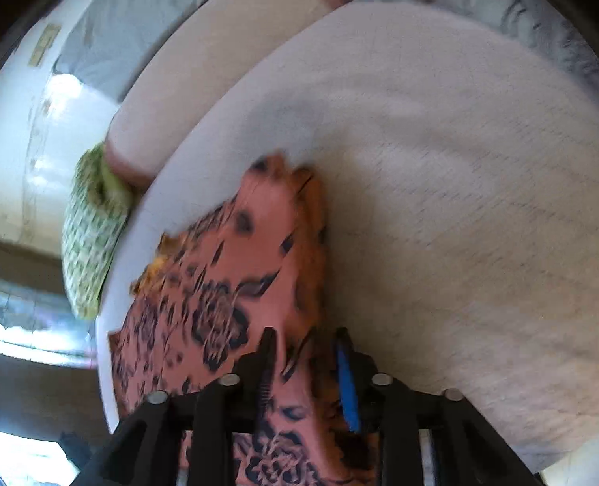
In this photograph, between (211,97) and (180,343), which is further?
(211,97)

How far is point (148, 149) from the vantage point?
50.2cm

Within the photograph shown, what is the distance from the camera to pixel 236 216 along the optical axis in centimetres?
19.4

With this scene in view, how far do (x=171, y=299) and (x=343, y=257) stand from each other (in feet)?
0.621

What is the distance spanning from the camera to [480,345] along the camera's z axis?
0.093 metres

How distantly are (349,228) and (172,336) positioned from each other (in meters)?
0.200

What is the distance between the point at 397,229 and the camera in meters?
0.146

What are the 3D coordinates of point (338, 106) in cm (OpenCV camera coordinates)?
(4.0, -14.3, 22.3)

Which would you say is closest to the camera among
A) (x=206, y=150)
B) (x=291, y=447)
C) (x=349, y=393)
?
(x=349, y=393)

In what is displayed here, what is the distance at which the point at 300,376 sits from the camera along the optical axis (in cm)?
10.5

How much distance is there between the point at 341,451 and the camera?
9.0 cm

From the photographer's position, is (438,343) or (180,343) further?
(180,343)

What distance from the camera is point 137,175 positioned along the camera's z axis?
55.5cm

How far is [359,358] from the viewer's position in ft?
0.288

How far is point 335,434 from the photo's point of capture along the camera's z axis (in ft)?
0.309

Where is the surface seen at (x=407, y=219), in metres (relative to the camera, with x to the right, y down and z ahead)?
(0.068, -0.016, 0.143)

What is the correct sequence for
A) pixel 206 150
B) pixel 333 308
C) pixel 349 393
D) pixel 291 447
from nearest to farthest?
pixel 349 393
pixel 291 447
pixel 333 308
pixel 206 150

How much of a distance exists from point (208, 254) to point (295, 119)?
0.177 m

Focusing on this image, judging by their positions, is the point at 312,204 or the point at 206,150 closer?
the point at 312,204

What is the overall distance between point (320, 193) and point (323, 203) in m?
0.012

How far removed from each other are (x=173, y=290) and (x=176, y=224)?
142 millimetres

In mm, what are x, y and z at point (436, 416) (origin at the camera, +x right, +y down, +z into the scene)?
(48, 58, 58)

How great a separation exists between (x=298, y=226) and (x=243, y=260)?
2.06 inches
